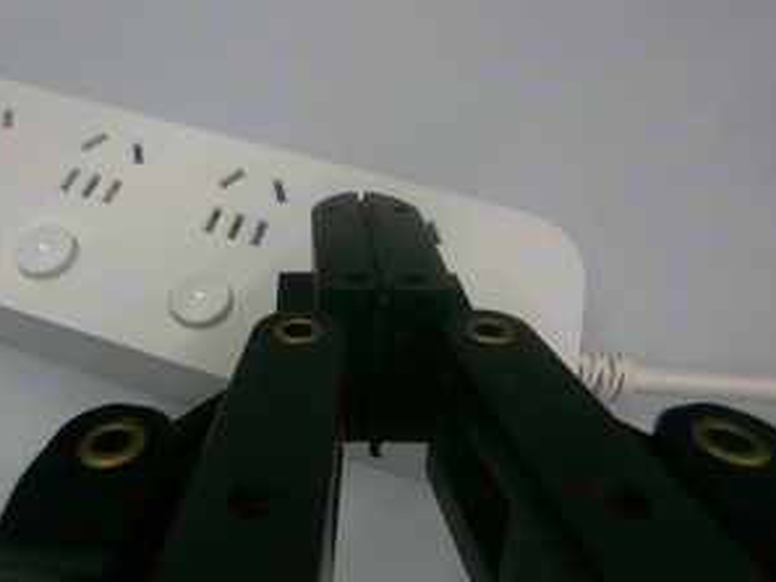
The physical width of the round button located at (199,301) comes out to 1.4 cm.
